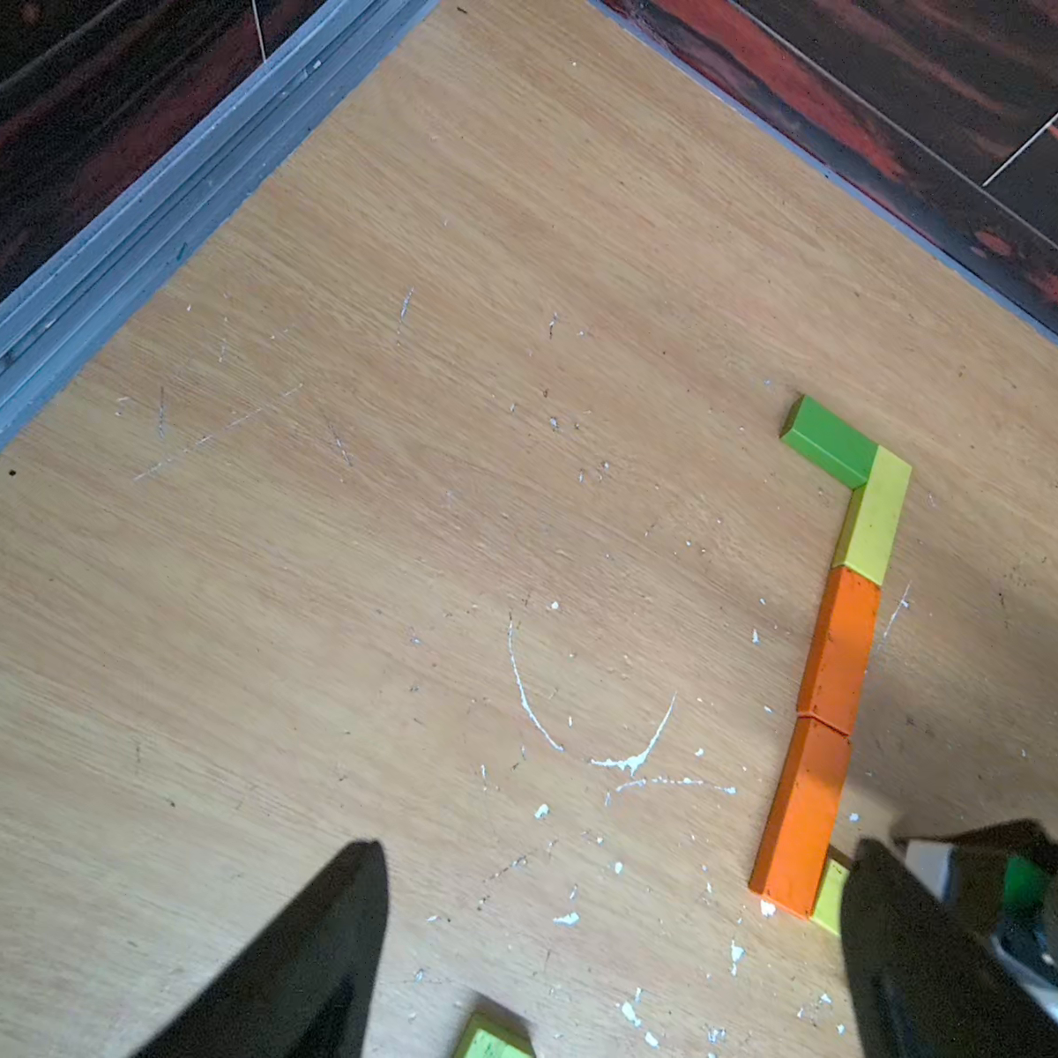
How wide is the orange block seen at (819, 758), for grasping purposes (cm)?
Somewhere near 3.5 cm.

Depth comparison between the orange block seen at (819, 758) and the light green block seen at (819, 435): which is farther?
The light green block is deeper.

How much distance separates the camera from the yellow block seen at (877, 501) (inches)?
The depth is 15.2 in.

